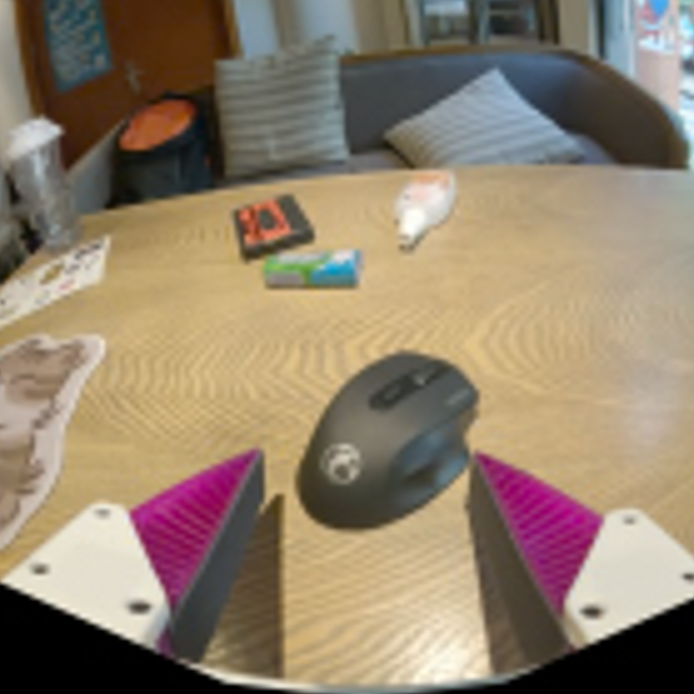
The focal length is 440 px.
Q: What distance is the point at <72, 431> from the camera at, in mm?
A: about 290mm
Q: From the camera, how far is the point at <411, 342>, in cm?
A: about 31.1cm
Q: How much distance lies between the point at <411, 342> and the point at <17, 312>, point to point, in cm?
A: about 52.1cm
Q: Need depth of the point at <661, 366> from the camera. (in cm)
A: about 24.3cm
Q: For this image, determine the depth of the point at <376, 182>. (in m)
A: about 0.557m
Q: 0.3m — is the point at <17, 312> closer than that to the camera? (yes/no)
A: no
